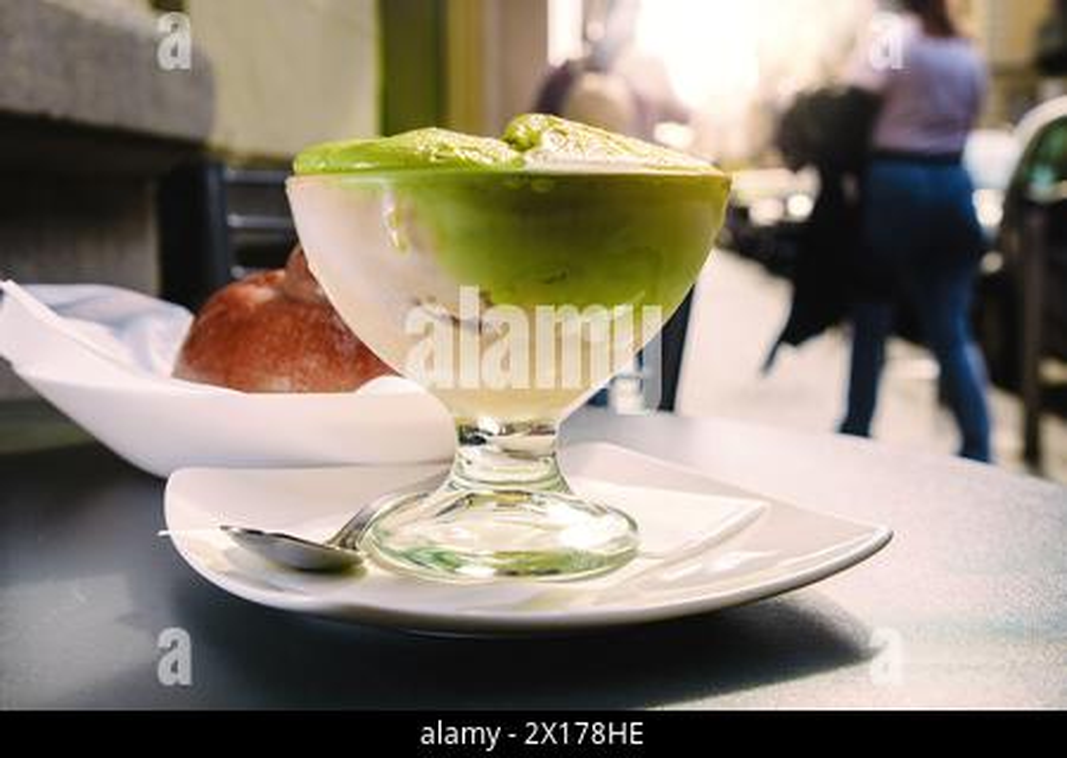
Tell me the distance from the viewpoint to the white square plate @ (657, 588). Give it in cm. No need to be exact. 45 cm
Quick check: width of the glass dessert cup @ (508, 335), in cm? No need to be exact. 10 cm
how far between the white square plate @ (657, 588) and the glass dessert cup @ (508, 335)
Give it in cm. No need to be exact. 8 cm
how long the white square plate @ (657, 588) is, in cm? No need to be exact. 18 cm
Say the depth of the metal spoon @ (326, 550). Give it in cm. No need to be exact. 45 cm
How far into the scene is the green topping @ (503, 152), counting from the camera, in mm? 463 mm
